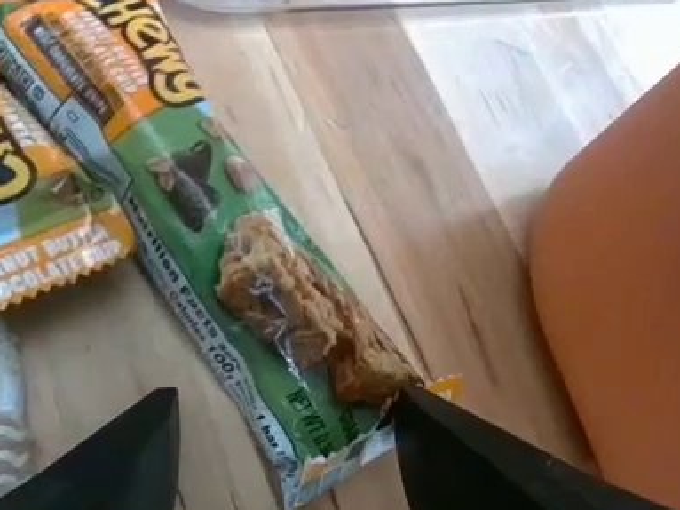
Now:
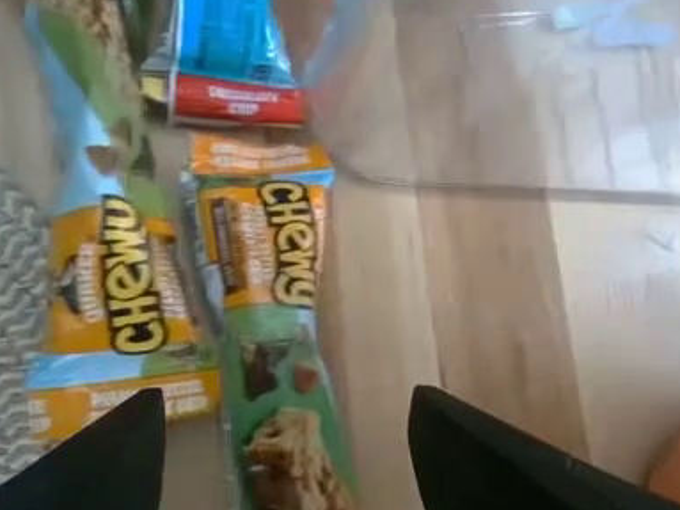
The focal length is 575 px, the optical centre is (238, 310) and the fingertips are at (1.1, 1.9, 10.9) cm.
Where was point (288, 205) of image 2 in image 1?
[118, 3]
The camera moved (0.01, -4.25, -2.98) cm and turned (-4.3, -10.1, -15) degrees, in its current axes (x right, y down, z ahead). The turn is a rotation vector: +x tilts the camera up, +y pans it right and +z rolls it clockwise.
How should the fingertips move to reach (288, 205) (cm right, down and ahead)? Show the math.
Match in image 1: (118, 3)
Lens distortion: small
Without the rotation = (118, 3) rotated by (4.3, 10.1, 15) degrees = (309, -60)
Shift in y = -60 − 205 = -265 px
Pixels from centre = -60 − 310 = -370 px
Depth = (focal length × move down − pixels from centre × move ahead) ÷ shift = (575 × (-4.25) − (-370) × (-2.98)) ÷ (-265) = (-2443.75 − 1102.6) ÷ (-265) = -3546.35 ÷ (-265) = 13.4 cm
Right of the camera = (x − centre x) × depth ÷ focal length = (288 − 238) × 13.4 ÷ 575 = 1.2 cm
Down from the camera = (y − centre y) × depth ÷ focal length = (205 − 310) × 13.4 ÷ 575 = -2.4 cm
Offset = (right, down, depth) − fingertips = (1.2, -2.4, 13.4) − (1.1, 1.9, 10.9) = (0.1, -4.3, 2.5) cm
Between the fingers? no
